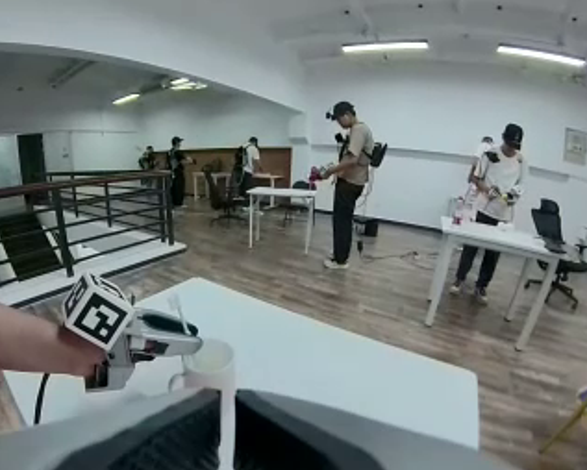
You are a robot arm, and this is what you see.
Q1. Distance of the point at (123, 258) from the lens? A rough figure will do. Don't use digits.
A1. two hundred sixty-eight centimetres

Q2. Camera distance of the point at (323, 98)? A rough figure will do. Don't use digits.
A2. five hundred thirty-four centimetres

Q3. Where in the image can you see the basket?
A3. basket not found

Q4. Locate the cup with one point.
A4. (212, 365)

